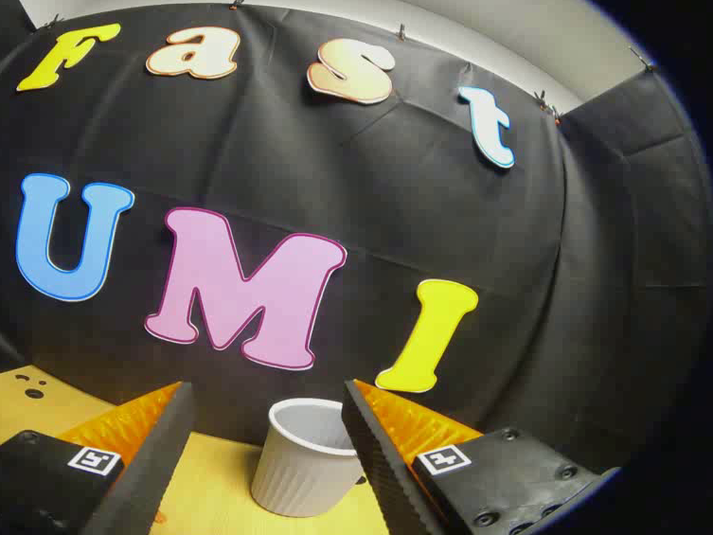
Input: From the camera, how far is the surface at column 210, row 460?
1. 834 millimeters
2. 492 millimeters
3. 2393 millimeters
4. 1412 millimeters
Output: 2
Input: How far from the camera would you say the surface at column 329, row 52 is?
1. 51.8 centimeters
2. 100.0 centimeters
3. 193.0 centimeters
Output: 1
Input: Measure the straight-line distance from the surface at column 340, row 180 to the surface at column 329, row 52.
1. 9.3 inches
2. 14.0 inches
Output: 2
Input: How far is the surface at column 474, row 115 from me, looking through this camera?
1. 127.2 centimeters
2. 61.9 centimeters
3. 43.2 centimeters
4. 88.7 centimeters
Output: 2
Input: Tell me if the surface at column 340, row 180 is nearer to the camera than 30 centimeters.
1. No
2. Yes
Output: 1
